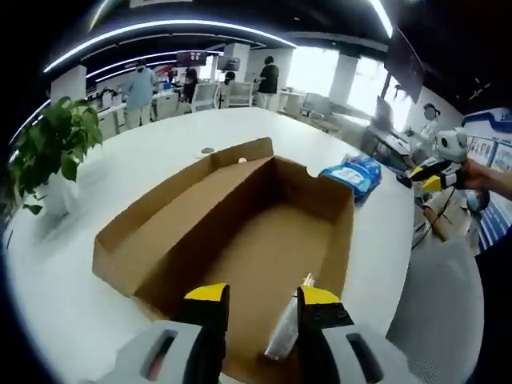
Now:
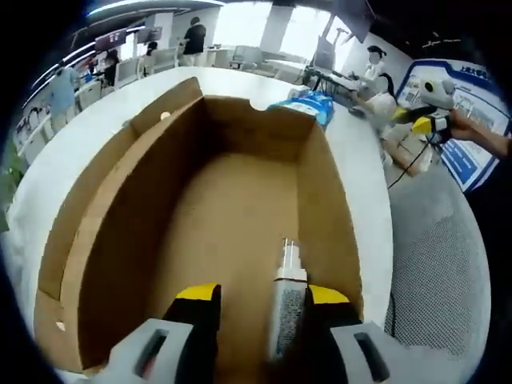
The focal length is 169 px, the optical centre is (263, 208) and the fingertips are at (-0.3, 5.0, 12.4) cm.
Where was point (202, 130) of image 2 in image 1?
[268, 182]
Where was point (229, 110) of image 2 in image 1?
[290, 171]
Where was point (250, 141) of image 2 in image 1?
[302, 198]
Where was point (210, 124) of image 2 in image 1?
[275, 178]
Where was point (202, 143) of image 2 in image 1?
[266, 191]
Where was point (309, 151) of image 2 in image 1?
[342, 215]
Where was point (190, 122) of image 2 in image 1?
[261, 174]
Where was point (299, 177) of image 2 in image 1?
[331, 233]
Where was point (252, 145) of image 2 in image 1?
[303, 201]
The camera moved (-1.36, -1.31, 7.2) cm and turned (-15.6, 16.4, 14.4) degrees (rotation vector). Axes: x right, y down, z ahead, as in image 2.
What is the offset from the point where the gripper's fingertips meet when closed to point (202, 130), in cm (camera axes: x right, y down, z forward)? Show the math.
Match in image 1: (268, 182)
Lens distortion: too large to triangulate
Depth ≈ 19.8 cm
Right of the camera ≈ -8.2 cm
Down from the camera ≈ -10.3 cm
From the fingertips = (right, down, depth) - fingertips = (-8.2, -10.3, 19.8) - (-0.3, 5.0, 12.4) = (-7.9, -15.3, 7.4) cm
Is that point where the fingertips would close? no
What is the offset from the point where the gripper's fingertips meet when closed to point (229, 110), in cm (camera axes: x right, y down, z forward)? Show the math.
Match in image 1: (290, 171)
Lens distortion: too large to triangulate
Depth ≈ 18.5 cm
Right of the camera ≈ -4.3 cm
Down from the camera ≈ -12.3 cm
From the fingertips = (right, down, depth) - fingertips = (-4.3, -12.3, 18.5) - (-0.3, 5.0, 12.4) = (-4.0, -17.3, 6.1) cm
Is that point where the fingertips would close? no
